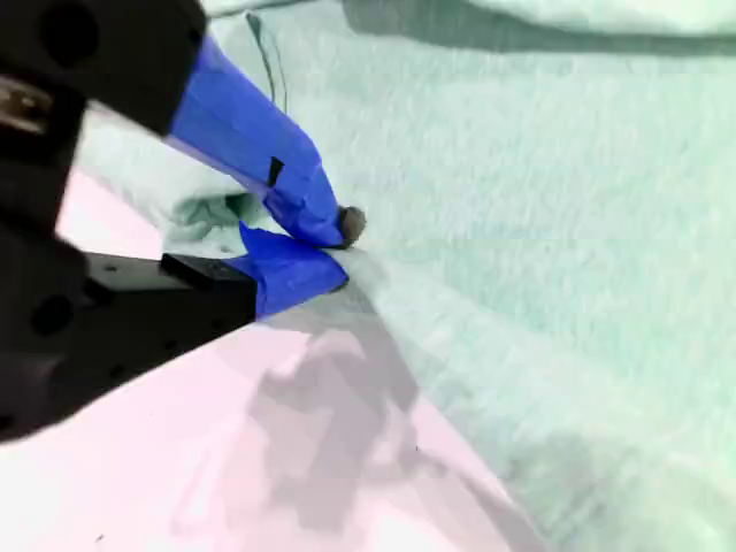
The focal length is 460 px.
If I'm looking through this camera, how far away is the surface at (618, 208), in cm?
10.5 cm
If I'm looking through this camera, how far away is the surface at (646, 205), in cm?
10.2 cm
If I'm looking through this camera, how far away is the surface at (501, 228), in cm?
11.8 cm
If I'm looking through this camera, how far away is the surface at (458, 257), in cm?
12.3 cm
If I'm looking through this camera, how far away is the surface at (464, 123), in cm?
12.6 cm
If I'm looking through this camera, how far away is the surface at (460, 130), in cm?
12.6 cm
